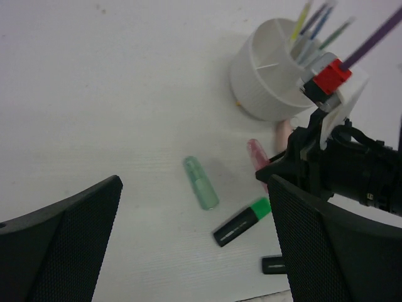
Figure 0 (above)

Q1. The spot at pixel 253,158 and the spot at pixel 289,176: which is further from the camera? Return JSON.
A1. {"value": "spot at pixel 253,158"}

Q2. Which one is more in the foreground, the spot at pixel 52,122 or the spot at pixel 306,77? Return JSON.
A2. {"value": "spot at pixel 306,77"}

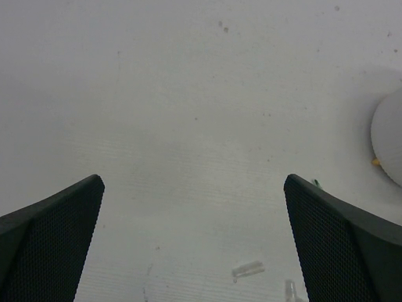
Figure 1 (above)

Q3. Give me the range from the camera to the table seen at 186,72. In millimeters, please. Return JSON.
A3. {"value_mm": 382}

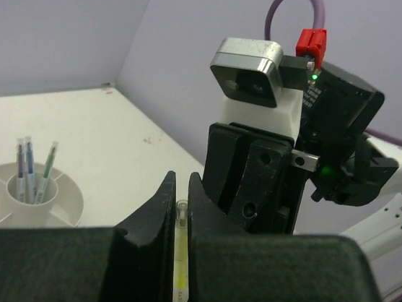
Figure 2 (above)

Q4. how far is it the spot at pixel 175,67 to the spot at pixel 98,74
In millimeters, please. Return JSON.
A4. {"value_mm": 256}

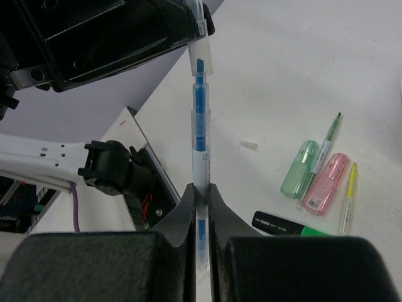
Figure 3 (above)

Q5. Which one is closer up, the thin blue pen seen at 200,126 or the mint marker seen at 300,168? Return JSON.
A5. {"value": "thin blue pen"}

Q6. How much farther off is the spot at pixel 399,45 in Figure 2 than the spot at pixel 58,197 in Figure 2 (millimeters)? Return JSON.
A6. {"value_mm": 146}

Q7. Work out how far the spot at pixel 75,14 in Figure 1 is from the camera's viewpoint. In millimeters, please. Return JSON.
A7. {"value_mm": 373}

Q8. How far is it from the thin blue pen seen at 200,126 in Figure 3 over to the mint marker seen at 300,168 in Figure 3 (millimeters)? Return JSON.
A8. {"value_mm": 255}

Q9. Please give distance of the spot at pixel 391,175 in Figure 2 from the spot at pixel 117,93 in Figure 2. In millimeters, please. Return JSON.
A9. {"value_mm": 826}

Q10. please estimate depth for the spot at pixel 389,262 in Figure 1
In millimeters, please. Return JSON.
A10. {"value_mm": 66}

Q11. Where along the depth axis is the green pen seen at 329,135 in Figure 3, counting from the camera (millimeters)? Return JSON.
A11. {"value_mm": 335}

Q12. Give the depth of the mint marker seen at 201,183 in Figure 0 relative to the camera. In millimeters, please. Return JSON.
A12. {"value_mm": 369}

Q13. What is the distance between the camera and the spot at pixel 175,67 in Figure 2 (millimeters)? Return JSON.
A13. {"value_mm": 875}

